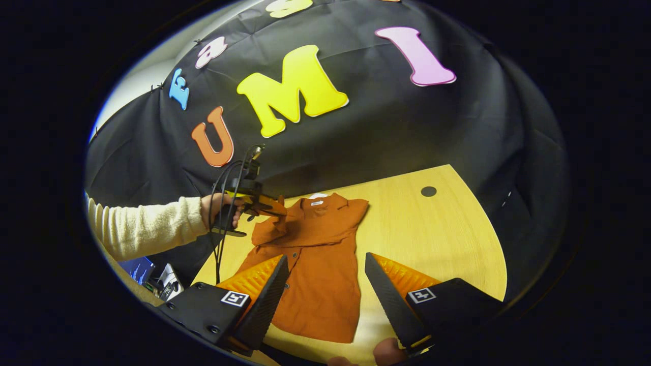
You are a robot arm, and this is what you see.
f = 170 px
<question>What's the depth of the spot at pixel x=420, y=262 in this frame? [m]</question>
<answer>0.298 metres</answer>
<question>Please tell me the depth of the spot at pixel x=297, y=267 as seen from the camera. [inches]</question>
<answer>16.5 inches</answer>
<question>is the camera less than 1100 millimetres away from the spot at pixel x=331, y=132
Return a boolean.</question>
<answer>true</answer>
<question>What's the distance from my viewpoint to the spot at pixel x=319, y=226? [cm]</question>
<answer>54.0 centimetres</answer>
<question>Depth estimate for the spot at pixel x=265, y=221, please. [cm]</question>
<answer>72.9 centimetres</answer>
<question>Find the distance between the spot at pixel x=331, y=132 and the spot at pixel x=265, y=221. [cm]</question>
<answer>54.3 centimetres</answer>
